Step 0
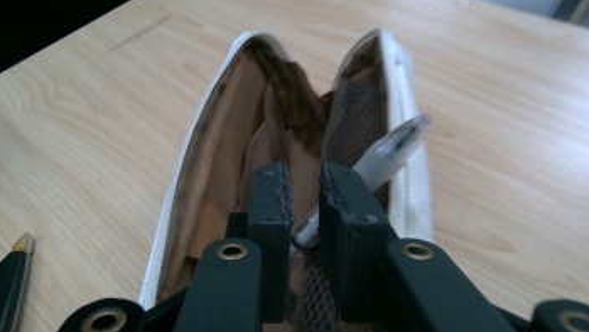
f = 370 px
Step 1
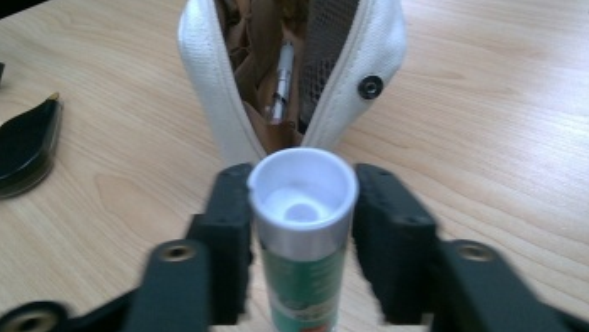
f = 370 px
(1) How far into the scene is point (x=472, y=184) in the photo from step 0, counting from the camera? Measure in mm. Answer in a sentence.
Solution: The z-distance from the camera to point (x=472, y=184) in the photo from step 0 is 252mm.
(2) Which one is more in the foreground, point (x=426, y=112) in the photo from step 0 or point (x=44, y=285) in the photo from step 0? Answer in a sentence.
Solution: Of point (x=426, y=112) in the photo from step 0 and point (x=44, y=285) in the photo from step 0, the lower depth value goes to point (x=44, y=285) in the photo from step 0.
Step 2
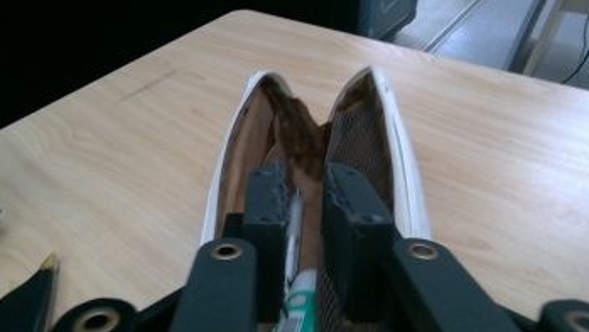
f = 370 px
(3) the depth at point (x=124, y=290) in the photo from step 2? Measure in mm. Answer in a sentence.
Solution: The photo places point (x=124, y=290) in the photo from step 2 at a depth of 244mm.
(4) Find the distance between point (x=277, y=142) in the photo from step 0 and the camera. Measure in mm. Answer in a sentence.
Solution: The z-distance from the camera to point (x=277, y=142) in the photo from step 0 is 236mm.
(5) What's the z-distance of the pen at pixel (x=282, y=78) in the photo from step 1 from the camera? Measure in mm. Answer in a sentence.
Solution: The pen at pixel (x=282, y=78) in the photo from step 1 appears at a camera distance of 272mm.
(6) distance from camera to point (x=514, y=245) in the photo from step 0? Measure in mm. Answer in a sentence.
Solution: Seen from the camera, point (x=514, y=245) in the photo from step 0 lies at a depth of 224mm.
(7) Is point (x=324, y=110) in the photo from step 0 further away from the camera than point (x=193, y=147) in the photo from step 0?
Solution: yes
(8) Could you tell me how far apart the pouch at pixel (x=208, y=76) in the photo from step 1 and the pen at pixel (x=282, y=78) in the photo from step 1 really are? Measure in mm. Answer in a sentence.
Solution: The vector from the pouch at pixel (x=208, y=76) in the photo from step 1 to the pen at pixel (x=282, y=78) in the photo from step 1 has a length of 132mm.
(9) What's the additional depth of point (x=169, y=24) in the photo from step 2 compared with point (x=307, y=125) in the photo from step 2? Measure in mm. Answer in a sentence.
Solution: Measured from the camera, point (x=169, y=24) in the photo from step 2 sits behind point (x=307, y=125) in the photo from step 2 by 862mm.
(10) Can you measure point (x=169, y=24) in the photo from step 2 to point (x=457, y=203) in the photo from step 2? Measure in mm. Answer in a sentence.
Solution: The 3D distance between point (x=169, y=24) in the photo from step 2 and point (x=457, y=203) in the photo from step 2 comes to 1122mm.
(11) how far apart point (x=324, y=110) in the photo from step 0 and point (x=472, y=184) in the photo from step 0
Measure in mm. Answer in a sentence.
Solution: The vector from point (x=324, y=110) in the photo from step 0 to point (x=472, y=184) in the photo from step 0 has a length of 111mm.
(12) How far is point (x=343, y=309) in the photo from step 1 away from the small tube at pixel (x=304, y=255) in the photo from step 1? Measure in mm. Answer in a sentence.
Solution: The distance from point (x=343, y=309) in the photo from step 1 to the small tube at pixel (x=304, y=255) in the photo from step 1 is 91mm.
